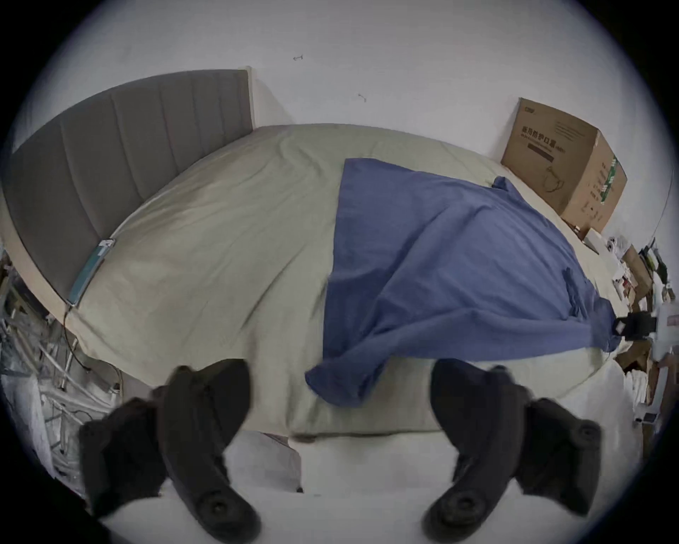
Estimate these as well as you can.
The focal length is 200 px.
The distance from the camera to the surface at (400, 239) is 25.0 cm.
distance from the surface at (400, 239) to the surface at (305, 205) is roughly 14.7 cm
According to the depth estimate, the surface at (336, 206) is 29.1 cm from the camera.
